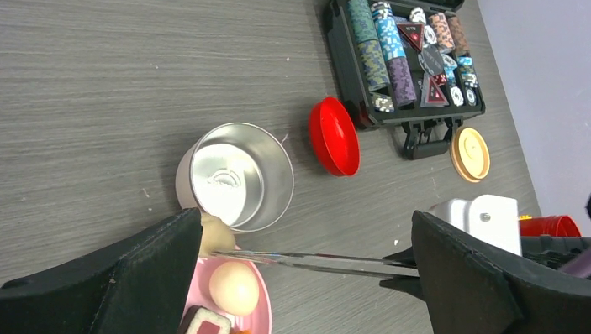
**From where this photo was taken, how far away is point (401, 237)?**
It's 0.567 meters away.

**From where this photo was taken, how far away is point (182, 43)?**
It's 0.441 meters away.

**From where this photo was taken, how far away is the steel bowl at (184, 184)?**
It's 0.363 meters away.

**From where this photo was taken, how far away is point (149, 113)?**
It's 0.401 meters away.

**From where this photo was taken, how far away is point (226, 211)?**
It's 0.419 meters away.

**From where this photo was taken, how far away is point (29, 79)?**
It's 0.350 meters away.

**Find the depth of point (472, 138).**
0.717 meters, roughly.

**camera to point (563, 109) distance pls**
It's 0.799 meters away.

